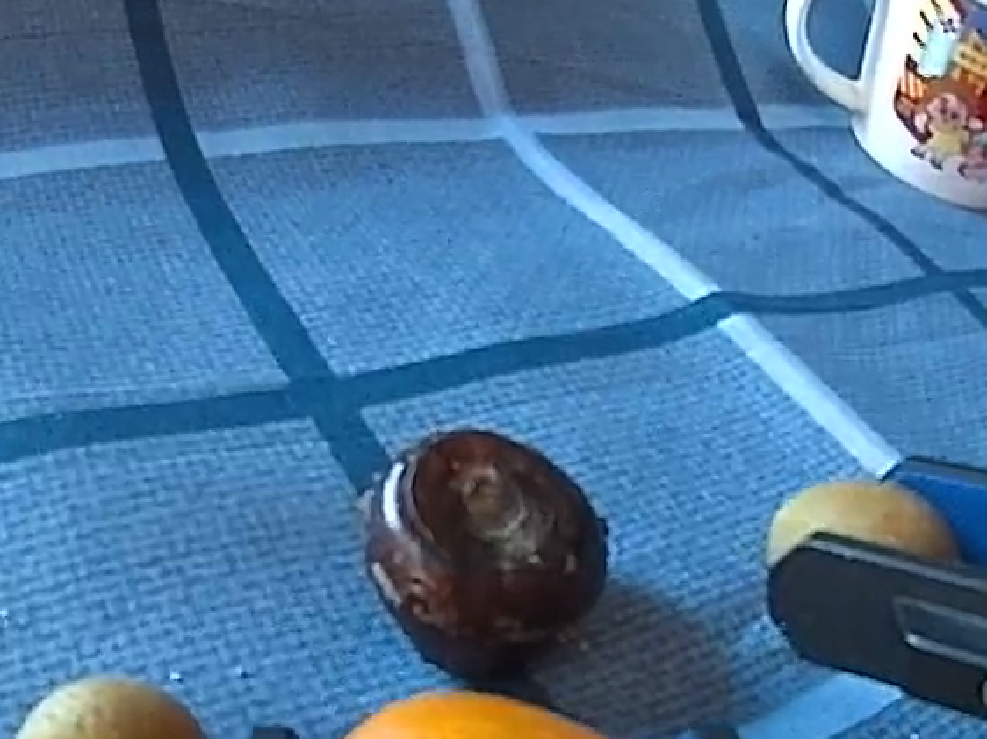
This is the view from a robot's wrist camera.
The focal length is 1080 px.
(1) If the photo were rotated 180 degrees, would the dark brown wrinkled fruit located at (487, 550) be to the left or right of the lidded cartoon mug?
A) right
B) left
Solution: A
(2) Suppose the dark brown wrinkled fruit located at (487, 550) and the lidded cartoon mug were shifted, keeping their distances from the camera, so it looked straight through both. Which would be at the back, the dark brown wrinkled fruit located at (487, 550) or the lidded cartoon mug?
A) the dark brown wrinkled fruit
B) the lidded cartoon mug
Solution: B
(3) Which would be easier to squeeze onto a nearly full shelf, the lidded cartoon mug or the dark brown wrinkled fruit located at (487, 550)?
A) the lidded cartoon mug
B) the dark brown wrinkled fruit
Solution: B
(4) To set a cup at the far left of the pair in the image, next to which object should it go, the dark brown wrinkled fruit located at (487, 550) or the lidded cartoon mug?
A) the dark brown wrinkled fruit
B) the lidded cartoon mug
Solution: A
(5) In a camera coordinate system whose z axis points into the scene, would the dark brown wrinkled fruit located at (487, 550) sit at a lower z than the lidded cartoon mug?
A) no
B) yes
Solution: B
(6) After turning the picture upside down, would the lidded cartoon mug end up nearer the bottom edge than the dark brown wrinkled fruit located at (487, 550)?
A) no
B) yes
Solution: B
